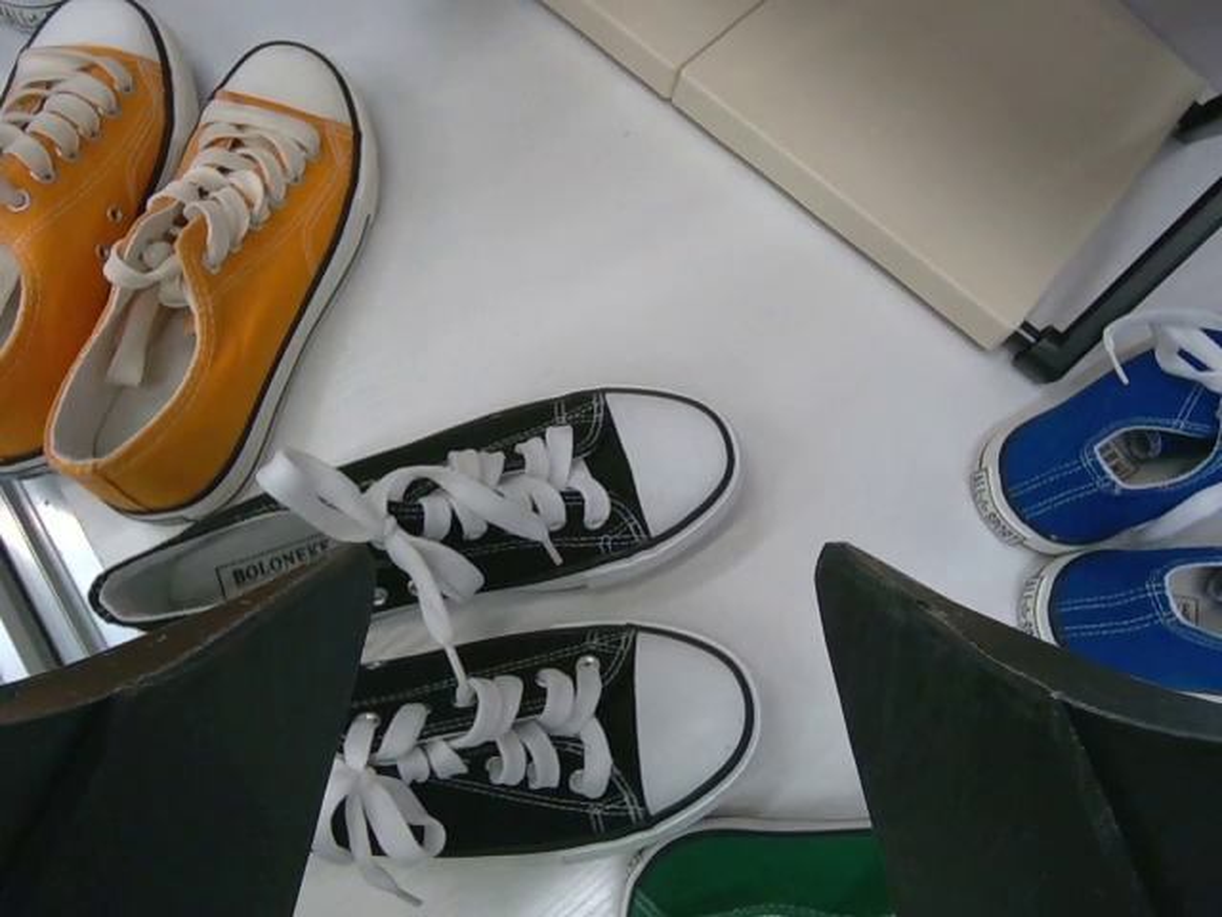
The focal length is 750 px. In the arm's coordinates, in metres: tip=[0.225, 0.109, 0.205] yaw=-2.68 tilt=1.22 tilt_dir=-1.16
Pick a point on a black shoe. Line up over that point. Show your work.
Black shoe: pixel (583, 744)
Where the gripper would land: (545, 649)
Error right in the picture ≈ 0.014 m
Error up in the picture ≈ -0.035 m
Picture right, in the arm's axes = (cos(yaw), sin(yaw)) = (cos(-2.68), sin(-2.68)) = (-0.895, -0.445)
Picture up, in the arm's axes = (-sin(yaw), cos(yaw)) = (0.445, -0.895)
Move = error right × picture right + error up × picture up = 0.014 × (-0.895, -0.445) + (-0.035) × (0.445, -0.895) = (-0.028, 0.025) m
Goal = tip + move = (0.225, 0.109) + (-0.028, 0.025) = (0.197, 0.134) m
Distance to move = √((-0.028)² + 0.025²) = 0.038 m
Lined up before moving (within 0.02 m)? 0.038 ≥ 0.02, so no
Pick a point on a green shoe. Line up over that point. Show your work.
Green shoe: pixel (736, 868)
Where the gripper would land: (545, 649)
Error right in the picture ≈ 0.073 m
Error up in the picture ≈ -0.079 m
Picture right, in the arm's axes = (cos(yaw), sin(yaw)) = (cos(-2.68), sin(-2.68)) = (-0.895, -0.445)
Picture up, in the arm's axes = (-sin(yaw), cos(yaw)) = (0.445, -0.895)
Move = error right × picture right + error up × picture up = 0.073 × (-0.895, -0.445) + (-0.079) × (0.445, -0.895) = (-0.100, 0.038) m
Goal = tip + move = (0.225, 0.109) + (-0.100, 0.038) = (0.125, 0.147) m
Distance to move = √((-0.100)² + 0.038²) = 0.107 m
Lined up before moving (within 0.02 m)? 0.107 ≥ 0.02, so no
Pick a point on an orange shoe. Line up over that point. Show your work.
Orange shoe: pixel (226, 276)
Where the gripper would land: (545, 649)
Error right in the picture ≈ -0.139 m
Error up in the picture ≈ 0.147 m
Picture right, in the arm's axes = (cos(yaw), sin(yaw)) = (cos(-2.68), sin(-2.68)) = (-0.895, -0.445)
Picture up, in the arm's axes = (-sin(yaw), cos(yaw)) = (0.445, -0.895)
Move = error right × picture right + error up × picture up = -0.139 × (-0.895, -0.445) + 0.147 × (0.445, -0.895) = (0.190, -0.070) m
Goal = tip + move = (0.225, 0.109) + (0.190, -0.070) = (0.415, 0.039) m
Distance to move = √(0.190² + (-0.070)²) = 0.202 m
Lined up before moving (within 0.02 m)? 0.202 ≥ 0.02, so no
